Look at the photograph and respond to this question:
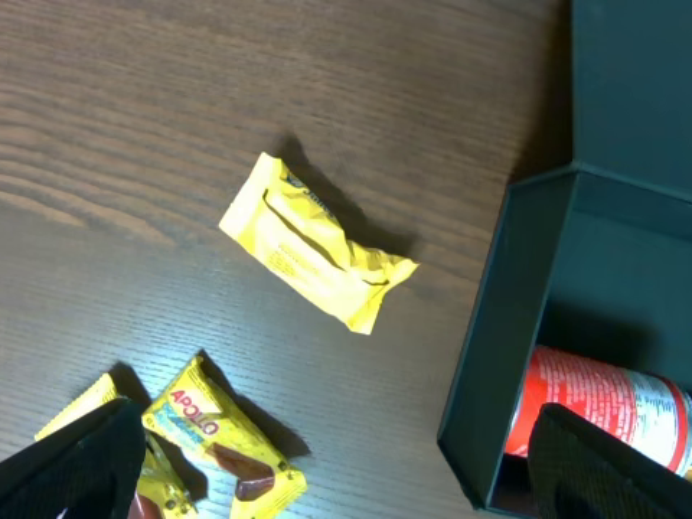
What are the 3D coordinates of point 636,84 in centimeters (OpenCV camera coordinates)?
(16.0, -9.6, 26.0)

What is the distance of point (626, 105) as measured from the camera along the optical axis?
0.25m

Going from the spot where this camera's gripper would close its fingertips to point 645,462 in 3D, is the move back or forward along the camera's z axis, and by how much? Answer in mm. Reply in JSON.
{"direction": "back", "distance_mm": 26}

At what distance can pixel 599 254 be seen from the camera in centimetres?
31.7

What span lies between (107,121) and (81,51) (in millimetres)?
48

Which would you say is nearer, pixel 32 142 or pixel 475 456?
pixel 475 456

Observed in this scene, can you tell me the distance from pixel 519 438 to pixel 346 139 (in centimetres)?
20.6

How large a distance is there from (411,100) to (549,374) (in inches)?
7.38

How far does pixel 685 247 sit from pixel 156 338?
0.36 meters

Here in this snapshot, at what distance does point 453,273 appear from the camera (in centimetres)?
31.5

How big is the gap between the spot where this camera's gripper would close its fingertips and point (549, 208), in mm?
205

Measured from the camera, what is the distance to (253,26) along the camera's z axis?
30.1 centimetres

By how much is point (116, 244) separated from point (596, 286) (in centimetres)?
32.0

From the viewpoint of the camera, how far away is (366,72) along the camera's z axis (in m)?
0.31

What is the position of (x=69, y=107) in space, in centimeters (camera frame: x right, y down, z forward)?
(-17.9, -9.9, 29.6)

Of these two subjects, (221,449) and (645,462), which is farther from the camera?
(221,449)

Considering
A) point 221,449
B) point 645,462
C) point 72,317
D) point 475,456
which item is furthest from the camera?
point 72,317

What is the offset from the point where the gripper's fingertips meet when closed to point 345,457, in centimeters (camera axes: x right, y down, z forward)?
(0.3, 10.0, 22.1)

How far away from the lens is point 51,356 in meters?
0.30

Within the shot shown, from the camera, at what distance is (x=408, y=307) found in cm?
31.4

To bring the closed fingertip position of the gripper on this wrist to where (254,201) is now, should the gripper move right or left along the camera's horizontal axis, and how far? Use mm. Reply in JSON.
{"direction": "left", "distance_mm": 51}

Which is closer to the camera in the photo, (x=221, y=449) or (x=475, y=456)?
(x=475, y=456)

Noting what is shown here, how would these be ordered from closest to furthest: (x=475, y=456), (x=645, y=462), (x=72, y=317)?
(x=645, y=462)
(x=475, y=456)
(x=72, y=317)

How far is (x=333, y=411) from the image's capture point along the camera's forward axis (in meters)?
0.32

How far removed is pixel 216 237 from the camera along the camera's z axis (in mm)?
305

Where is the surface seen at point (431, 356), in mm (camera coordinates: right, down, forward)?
(57, 65, 317)
